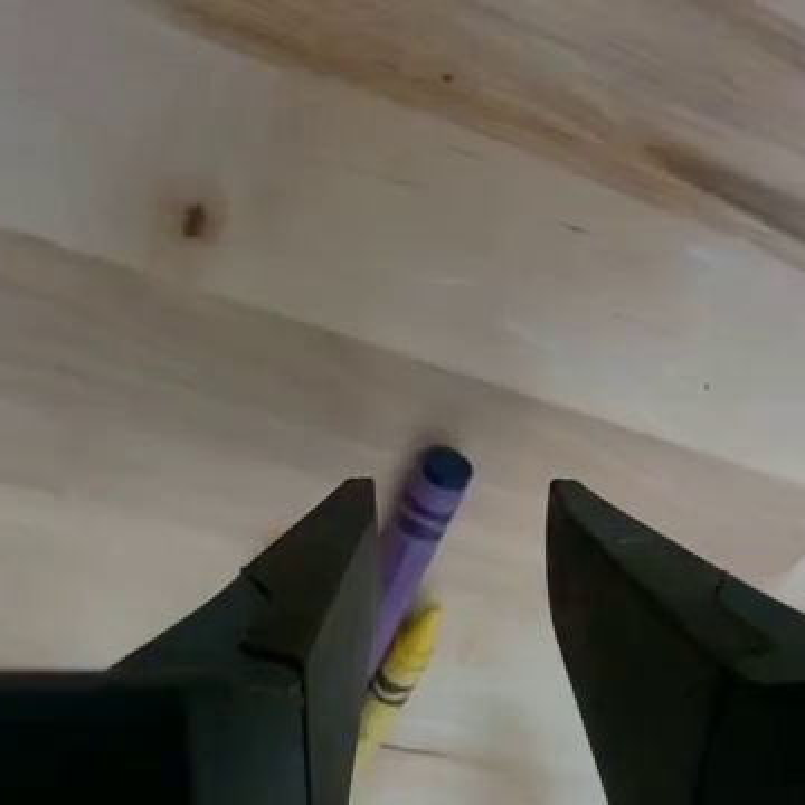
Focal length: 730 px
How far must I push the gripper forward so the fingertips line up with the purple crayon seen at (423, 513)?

~0.010 meters

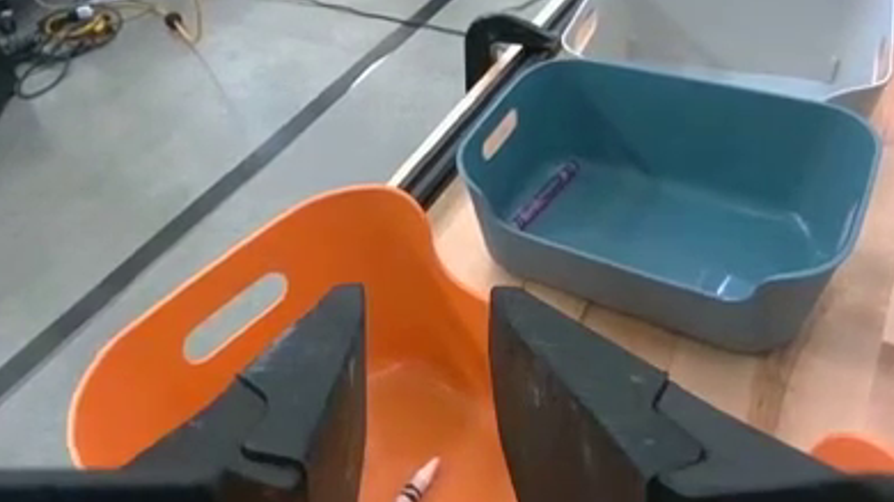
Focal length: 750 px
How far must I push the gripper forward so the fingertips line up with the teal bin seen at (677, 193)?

~0.360 meters

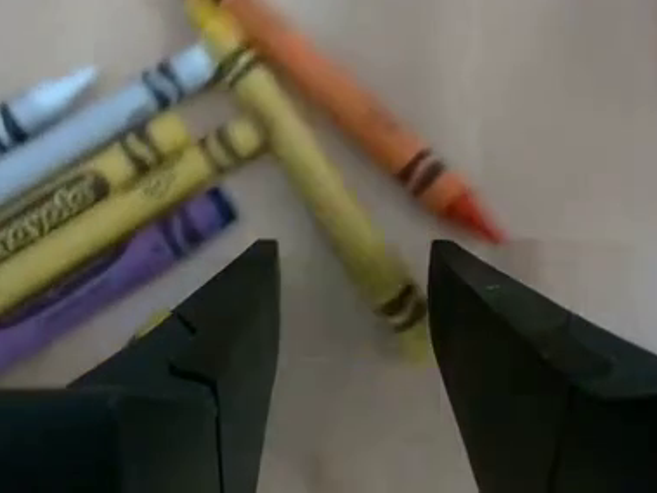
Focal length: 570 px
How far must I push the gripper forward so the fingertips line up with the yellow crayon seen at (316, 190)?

~0.011 meters

